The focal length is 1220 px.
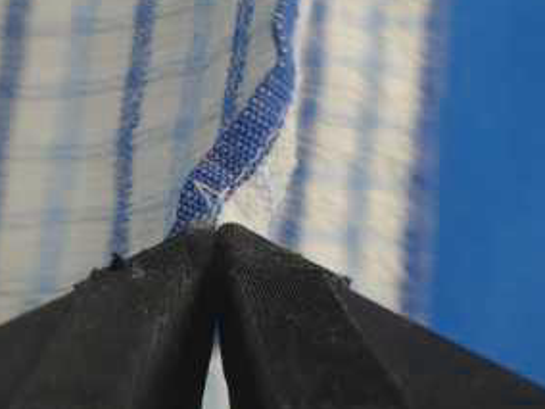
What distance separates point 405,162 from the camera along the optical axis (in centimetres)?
27.4

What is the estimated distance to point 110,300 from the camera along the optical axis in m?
0.125

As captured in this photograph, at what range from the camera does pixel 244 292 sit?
12.9 centimetres

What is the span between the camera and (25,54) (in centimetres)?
24.3

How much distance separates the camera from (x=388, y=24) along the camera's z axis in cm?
28.0

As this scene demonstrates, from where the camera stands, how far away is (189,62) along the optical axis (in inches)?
9.52

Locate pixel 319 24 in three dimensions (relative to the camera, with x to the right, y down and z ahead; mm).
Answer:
(10, -40, 273)

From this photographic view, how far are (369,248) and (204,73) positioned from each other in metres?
0.055

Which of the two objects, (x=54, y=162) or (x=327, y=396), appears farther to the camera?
(x=54, y=162)

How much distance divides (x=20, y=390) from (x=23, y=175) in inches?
5.54

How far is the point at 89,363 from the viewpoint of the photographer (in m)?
0.106

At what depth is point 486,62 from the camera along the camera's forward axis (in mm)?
291

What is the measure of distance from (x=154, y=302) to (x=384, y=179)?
0.498 feet

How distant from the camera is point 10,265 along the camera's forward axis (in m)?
0.228

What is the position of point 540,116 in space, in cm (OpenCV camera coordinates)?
(6.3, -2.1, 29.1)

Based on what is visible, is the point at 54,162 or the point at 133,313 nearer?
the point at 133,313

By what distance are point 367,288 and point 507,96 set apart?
0.062 meters

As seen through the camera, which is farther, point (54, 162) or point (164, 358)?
point (54, 162)

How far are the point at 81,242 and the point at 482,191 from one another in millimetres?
98

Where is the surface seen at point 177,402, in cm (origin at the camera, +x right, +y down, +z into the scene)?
(-1.0, 2.2, 13.3)

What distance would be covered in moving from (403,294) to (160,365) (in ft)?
0.504
